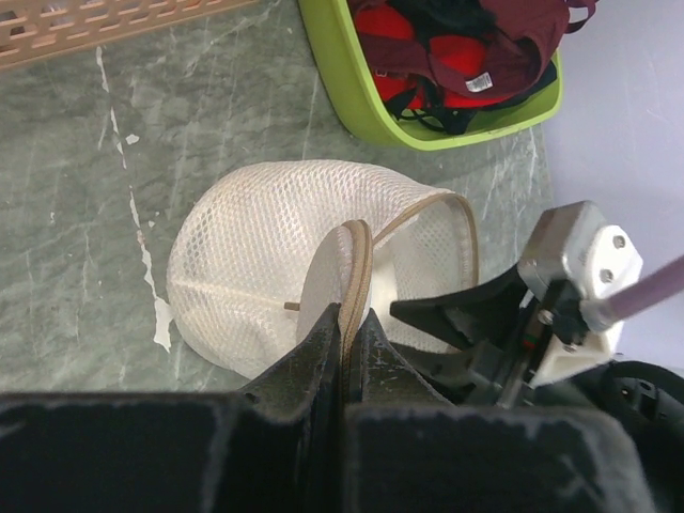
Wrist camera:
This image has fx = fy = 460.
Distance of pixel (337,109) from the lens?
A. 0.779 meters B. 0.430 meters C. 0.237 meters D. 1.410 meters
B
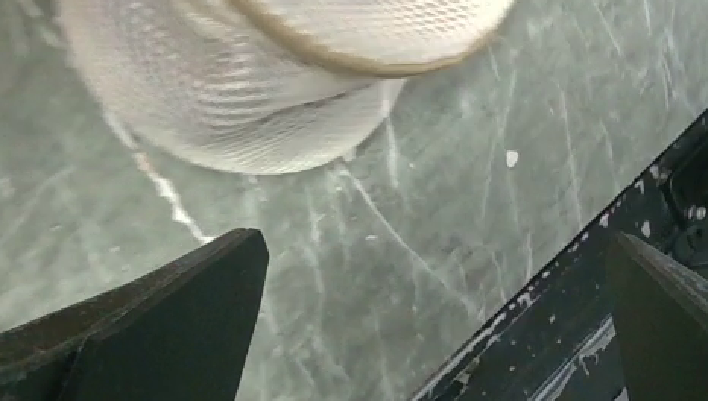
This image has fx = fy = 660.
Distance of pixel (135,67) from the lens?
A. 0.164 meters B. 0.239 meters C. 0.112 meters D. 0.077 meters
B
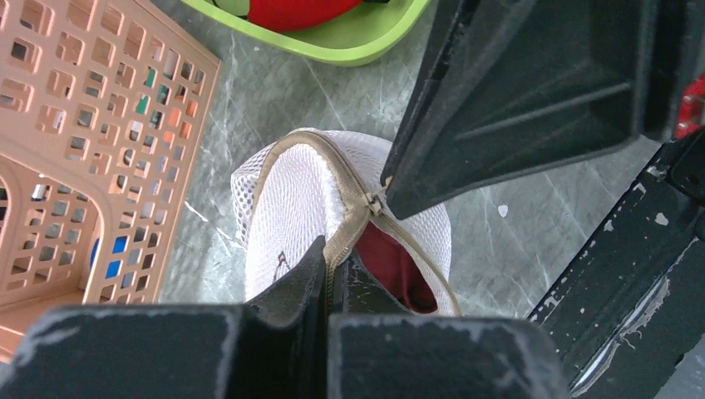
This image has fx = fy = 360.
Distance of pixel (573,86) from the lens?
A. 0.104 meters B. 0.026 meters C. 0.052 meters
A
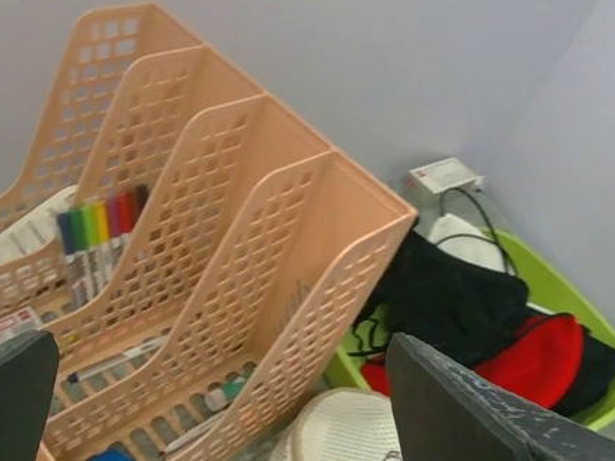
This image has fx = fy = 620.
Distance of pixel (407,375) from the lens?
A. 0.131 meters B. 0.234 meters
A
